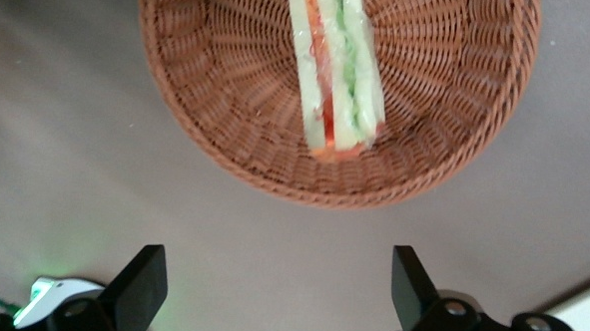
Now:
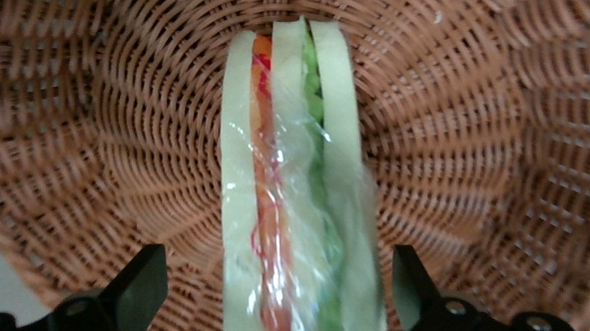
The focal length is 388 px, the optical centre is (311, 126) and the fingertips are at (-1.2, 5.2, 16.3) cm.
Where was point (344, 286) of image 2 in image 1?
[356, 62]
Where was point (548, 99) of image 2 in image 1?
out of view
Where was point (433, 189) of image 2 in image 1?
[415, 45]
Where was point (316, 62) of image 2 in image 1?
out of view
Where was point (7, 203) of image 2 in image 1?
[171, 75]
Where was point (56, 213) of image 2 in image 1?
[194, 85]
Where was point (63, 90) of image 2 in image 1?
[194, 9]
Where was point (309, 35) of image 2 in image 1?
out of view
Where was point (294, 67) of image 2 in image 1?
out of view
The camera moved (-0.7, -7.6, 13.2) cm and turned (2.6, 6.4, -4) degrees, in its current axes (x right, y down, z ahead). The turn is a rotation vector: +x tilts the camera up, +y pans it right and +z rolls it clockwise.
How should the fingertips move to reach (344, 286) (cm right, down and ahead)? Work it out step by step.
Match in image 1: (356, 62)
Lens distortion: small
With the camera's turn undone = (356, 62) rotated by (-2.6, -6.4, 4) degrees = (316, 82)
Parallax in y = 82 - 286 = -204 px
Pixels from centre = 82 - 126 = -44 px
Depth = (focal length * move down - pixels from centre * move ahead) / parallax = (388 * (-7.6) - (-44) * 13.2) / (-204) = (-2948.8 - (-580.8)) / (-204) = -2368 / (-204) = 11.6 cm
Right of the camera = (x - centre x) * depth / focal length = (344 - 311) * 11.6 / 388 = 1.0 cm
Down from the camera = (y - centre y) * depth / focal length = (286 - 126) * 11.6 / 388 = 4.8 cm
Offset = (right, down, depth) - fingertips = (1.0, 4.8, 11.6) - (-1.2, 5.2, 16.3) = (2.2, -0.4, -4.7) cm
Between the fingers? maybe
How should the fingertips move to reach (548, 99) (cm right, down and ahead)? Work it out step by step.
Match in image 1: out of view, so can't triangulate
Estimated depth ~ 16.0 cm
Right of the camera ~ 9.9 cm
Down from the camera ~ -1.2 cm
Offset = (right, down, depth) - fingertips = (9.9, -1.2, 16.0) - (-1.2, 5.2, 16.3) = (11.1, -6.4, -0.3) cm
Between the fingers? no
